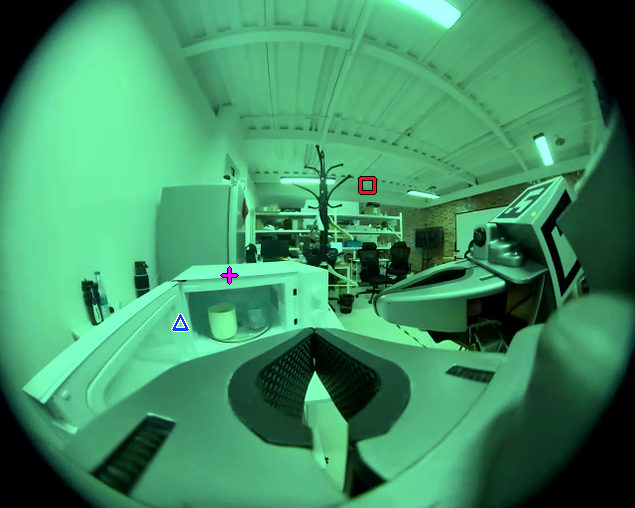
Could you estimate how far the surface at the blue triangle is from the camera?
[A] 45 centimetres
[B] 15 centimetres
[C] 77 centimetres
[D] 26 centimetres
D

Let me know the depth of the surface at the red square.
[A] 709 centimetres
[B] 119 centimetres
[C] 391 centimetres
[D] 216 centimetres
C

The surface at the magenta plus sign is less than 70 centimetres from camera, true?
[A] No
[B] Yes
B

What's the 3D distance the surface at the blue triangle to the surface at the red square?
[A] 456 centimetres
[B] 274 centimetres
A

